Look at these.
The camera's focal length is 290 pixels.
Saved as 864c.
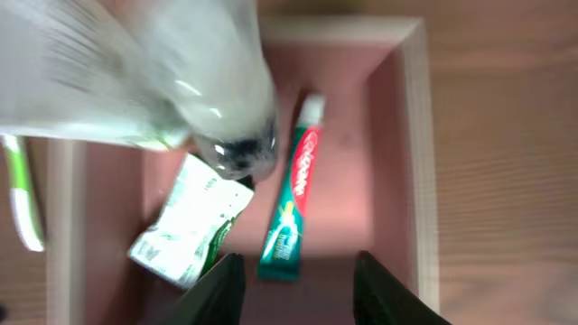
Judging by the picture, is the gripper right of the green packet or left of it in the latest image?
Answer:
Right
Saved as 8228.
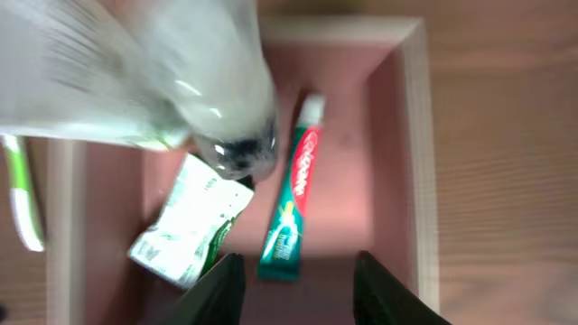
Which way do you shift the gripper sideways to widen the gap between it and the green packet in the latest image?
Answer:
Right
